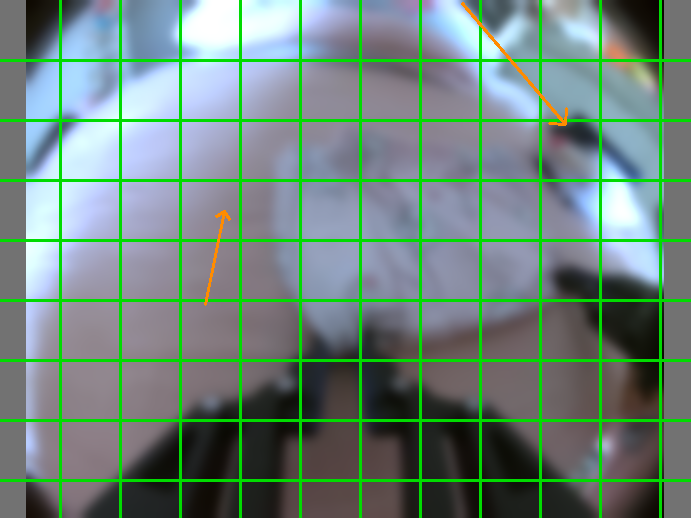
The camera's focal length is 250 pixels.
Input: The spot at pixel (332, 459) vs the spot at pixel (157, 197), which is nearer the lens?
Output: the spot at pixel (332, 459)
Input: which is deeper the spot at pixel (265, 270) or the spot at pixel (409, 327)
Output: the spot at pixel (265, 270)
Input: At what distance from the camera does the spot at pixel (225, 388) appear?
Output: around 11.6cm
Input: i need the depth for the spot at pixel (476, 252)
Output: around 15.6cm
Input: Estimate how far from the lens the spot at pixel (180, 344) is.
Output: around 12.4cm
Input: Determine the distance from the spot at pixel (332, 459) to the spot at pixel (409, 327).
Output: around 8.4cm
